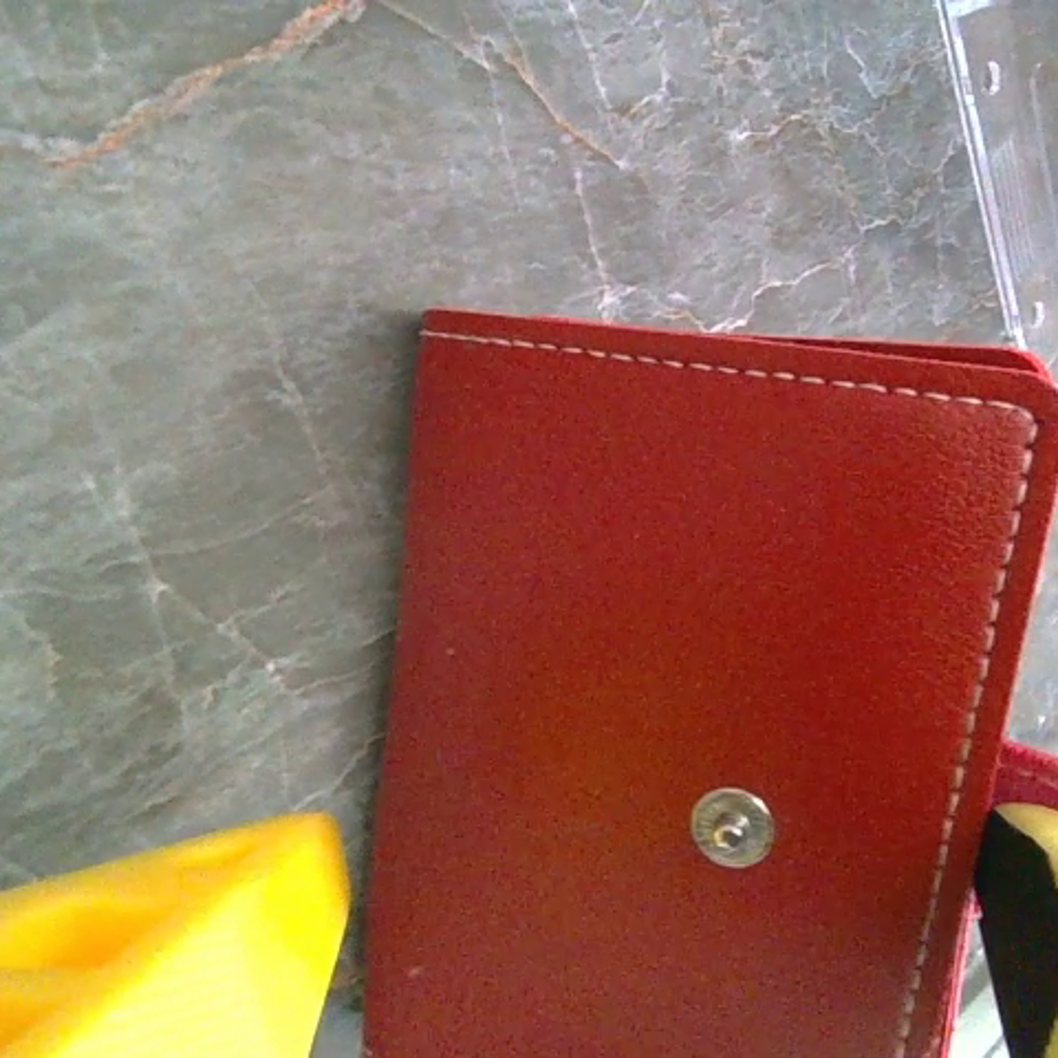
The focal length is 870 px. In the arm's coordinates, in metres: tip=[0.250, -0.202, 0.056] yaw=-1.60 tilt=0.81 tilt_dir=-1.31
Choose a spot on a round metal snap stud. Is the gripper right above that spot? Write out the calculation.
Round metal snap stud: at (728, 827)
Spot straight below the gripper: (612, 825)
Offset right in the image ≈ 0.008 m
Offset up in the image ≈ 0.001 m
Image right, in the arm's axes = (cos(yaw), sin(yaw)) = (cos(-1.60), sin(-1.60)) = (-0.029, -1.000)
Image up, in the arm's axes = (-sin(yaw), cos(yaw)) = (1.000, -0.029)
Move = offset right × image right + offset up × image up = 0.008 × (-0.029, -1.000) + 0.001 × (1.000, -0.029) = (0.001, -0.008) m
Target = tip + move = (0.250, -0.202) + (0.001, -0.008) = (0.251, -0.210) m
Length of the move = √(0.001² + (-0.008)²) = 0.008 m
Lined up (within 0.02 m)? 0.008 < 0.02, so yes
